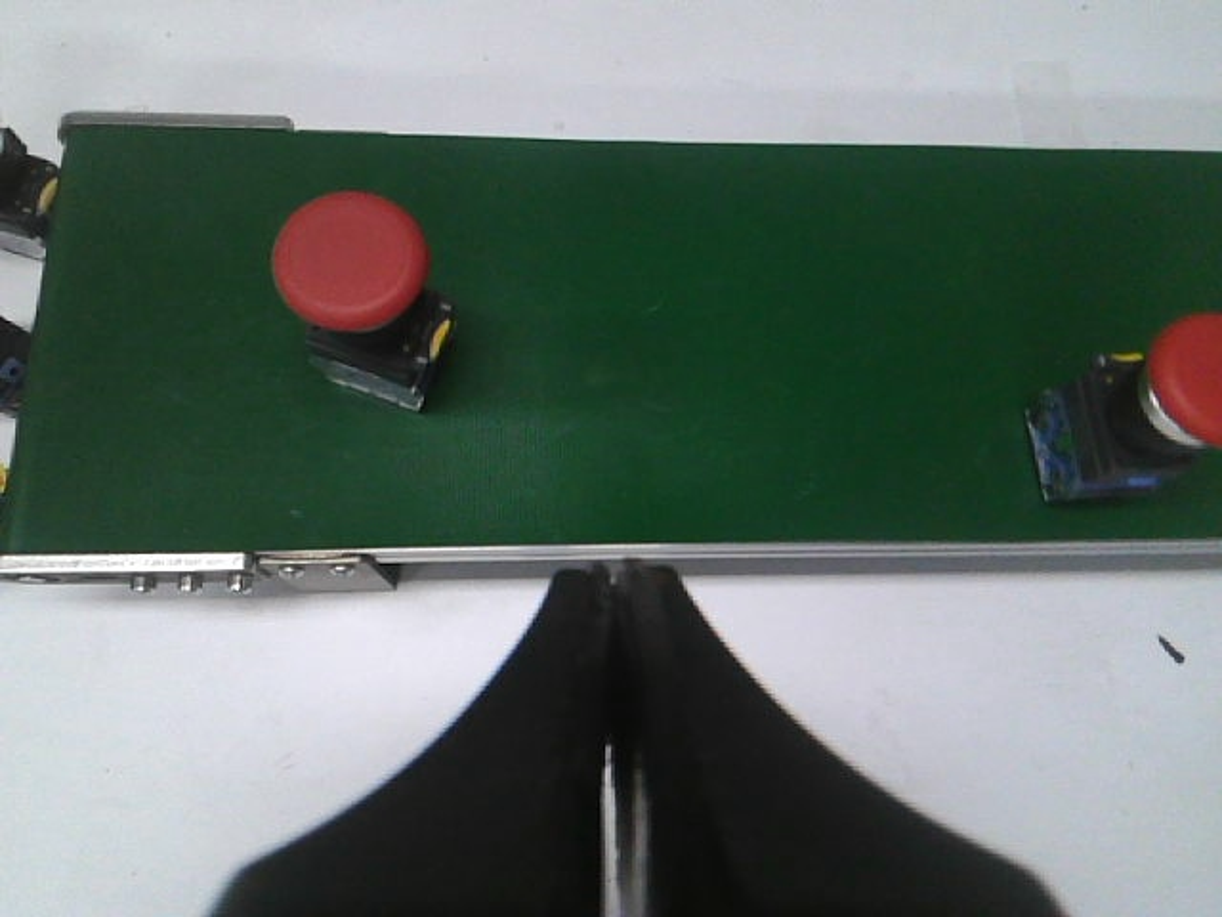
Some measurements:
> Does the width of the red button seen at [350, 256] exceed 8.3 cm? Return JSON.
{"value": false}
